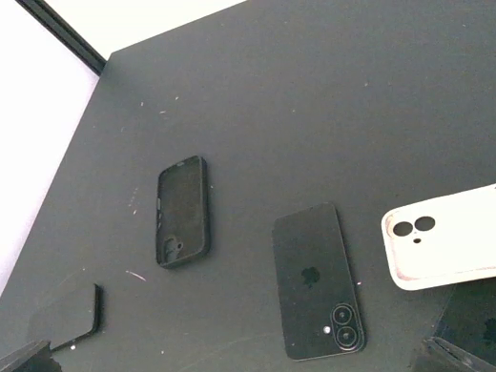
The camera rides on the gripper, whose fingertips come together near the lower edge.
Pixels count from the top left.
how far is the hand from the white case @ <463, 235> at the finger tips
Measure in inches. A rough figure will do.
11 inches
